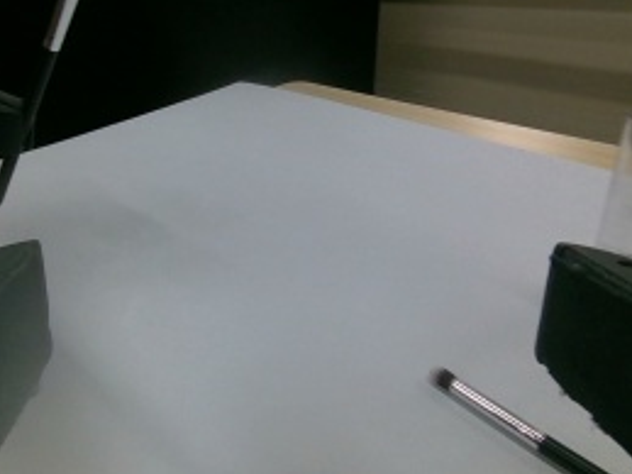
Operator: Do you think the spot at column 459, row 15 or the spot at column 411, row 169 is closer to the camera?
Robot: the spot at column 411, row 169
Operator: Depth reading at the spot at column 530, row 94? No need to be exact.
Robot: 62 inches
Operator: distance from camera to the spot at column 418, row 379? No need to be exact.
Robot: 10 inches
Operator: Find the distance between the spot at column 240, row 355 and the camera. No need to be exact.
Robot: 11 inches
Operator: Does the camera see the spot at column 574, row 20 from a shorter distance than the spot at column 262, row 311?
Robot: no
